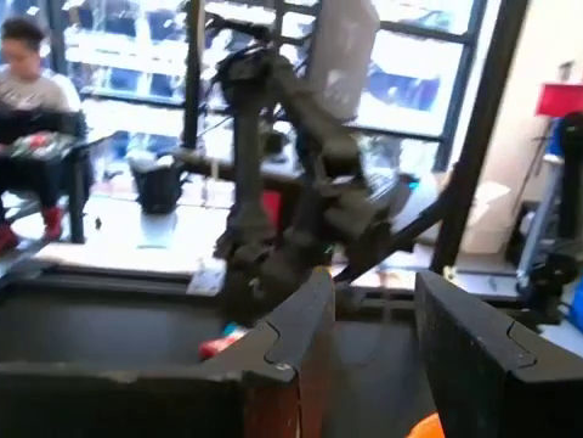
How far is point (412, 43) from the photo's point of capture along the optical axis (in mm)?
3121

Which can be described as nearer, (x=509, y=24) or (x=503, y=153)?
(x=509, y=24)

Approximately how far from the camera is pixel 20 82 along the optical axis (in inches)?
85.06

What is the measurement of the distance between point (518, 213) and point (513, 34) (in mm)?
3002

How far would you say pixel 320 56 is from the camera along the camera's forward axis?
34.34 inches

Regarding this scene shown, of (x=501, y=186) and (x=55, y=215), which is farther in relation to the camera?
(x=501, y=186)

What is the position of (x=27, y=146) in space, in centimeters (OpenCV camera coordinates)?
(-110.5, -30.3, 174.5)

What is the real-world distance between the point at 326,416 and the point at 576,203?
22.62 inches

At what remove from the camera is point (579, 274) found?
683 millimetres

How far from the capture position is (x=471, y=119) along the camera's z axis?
610 mm

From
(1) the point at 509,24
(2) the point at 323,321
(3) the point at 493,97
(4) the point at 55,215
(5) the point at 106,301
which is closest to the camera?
(2) the point at 323,321

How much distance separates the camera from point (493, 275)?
2.786m

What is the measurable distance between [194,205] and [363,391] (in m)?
2.870

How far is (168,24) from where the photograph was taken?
2949 mm

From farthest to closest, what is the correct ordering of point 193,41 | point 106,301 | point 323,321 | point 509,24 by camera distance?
point 193,41, point 106,301, point 509,24, point 323,321

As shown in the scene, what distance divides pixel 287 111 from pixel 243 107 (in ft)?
0.411

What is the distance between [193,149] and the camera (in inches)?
45.37

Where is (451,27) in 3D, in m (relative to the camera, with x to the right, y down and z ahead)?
(1.292, -1.546, 3.072)

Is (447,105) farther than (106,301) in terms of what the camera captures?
Yes

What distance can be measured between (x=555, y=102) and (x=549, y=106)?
0.143 feet

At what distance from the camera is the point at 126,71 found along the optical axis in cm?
306.0

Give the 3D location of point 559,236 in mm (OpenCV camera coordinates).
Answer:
(506, 33, 697)

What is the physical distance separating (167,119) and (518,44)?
2.976 metres
